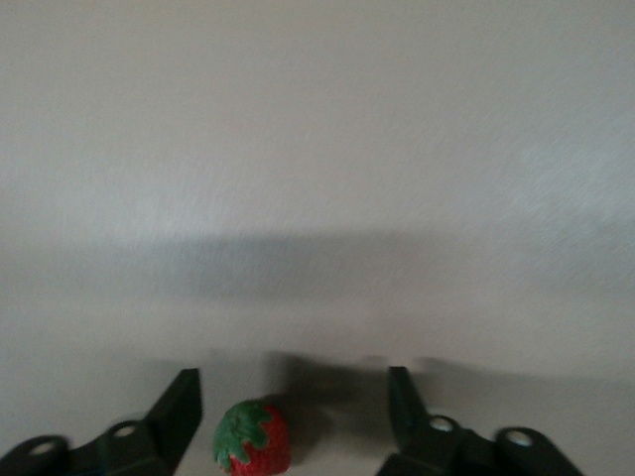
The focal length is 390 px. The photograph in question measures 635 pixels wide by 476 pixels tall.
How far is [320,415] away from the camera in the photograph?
17.0 centimetres

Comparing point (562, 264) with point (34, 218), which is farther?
point (34, 218)

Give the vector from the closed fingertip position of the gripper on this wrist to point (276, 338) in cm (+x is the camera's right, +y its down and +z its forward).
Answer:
(-0.9, -1.5, 1.1)

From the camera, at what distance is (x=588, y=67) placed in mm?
140

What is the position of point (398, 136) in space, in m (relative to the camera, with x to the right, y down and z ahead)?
(0.032, -0.043, 0.159)

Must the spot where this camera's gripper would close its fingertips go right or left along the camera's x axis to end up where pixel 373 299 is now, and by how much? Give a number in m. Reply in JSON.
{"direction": "right", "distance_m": 0.033}

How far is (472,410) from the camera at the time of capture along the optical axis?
0.15 meters

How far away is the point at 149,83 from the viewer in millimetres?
191

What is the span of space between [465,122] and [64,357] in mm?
235

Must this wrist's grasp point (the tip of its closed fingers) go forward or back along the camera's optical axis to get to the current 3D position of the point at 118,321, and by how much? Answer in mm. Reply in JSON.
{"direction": "forward", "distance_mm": 35}

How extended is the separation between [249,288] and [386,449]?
0.302 feet

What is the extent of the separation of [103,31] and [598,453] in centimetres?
29.3

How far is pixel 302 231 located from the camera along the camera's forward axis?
0.561ft

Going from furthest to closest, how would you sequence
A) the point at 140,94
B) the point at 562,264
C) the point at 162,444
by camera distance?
the point at 140,94 → the point at 562,264 → the point at 162,444

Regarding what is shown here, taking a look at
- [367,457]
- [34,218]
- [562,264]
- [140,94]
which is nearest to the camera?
[562,264]

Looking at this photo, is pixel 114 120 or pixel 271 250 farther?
pixel 114 120

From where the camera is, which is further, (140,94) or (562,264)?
(140,94)

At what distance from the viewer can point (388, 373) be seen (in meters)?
0.16

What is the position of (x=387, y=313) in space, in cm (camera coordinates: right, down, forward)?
(2.8, 3.1, 16.2)

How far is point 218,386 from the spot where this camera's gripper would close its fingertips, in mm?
44

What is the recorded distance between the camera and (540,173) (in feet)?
0.48

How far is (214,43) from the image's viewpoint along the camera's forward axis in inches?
7.12

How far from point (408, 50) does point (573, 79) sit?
63mm

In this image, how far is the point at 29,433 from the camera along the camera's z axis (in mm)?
219

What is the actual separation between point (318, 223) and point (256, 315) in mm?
52

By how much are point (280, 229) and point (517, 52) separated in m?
0.12

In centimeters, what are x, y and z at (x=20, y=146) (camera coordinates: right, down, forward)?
(-17.0, -5.3, 21.6)
